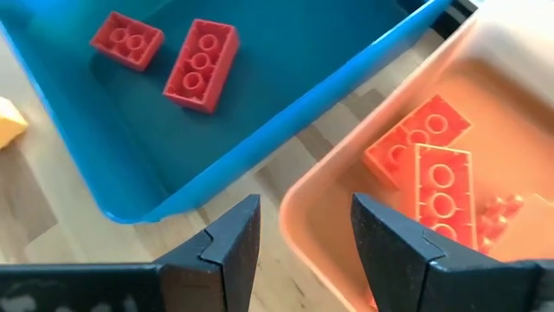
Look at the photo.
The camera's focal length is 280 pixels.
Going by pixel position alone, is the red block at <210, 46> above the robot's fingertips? yep
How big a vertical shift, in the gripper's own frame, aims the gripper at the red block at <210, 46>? up: 6.0 centimeters
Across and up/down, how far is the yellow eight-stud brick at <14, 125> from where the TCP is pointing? left: 22.0 centimeters, up: 0.3 centimeters
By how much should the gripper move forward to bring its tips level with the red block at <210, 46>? ~13.7 centimeters
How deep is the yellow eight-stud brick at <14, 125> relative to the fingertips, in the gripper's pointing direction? ~11.6 centimeters
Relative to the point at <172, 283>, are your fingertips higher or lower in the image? higher
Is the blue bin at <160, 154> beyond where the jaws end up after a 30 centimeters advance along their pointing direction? nope
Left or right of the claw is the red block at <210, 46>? left
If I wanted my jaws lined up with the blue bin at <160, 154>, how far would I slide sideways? left: 10.4 centimeters
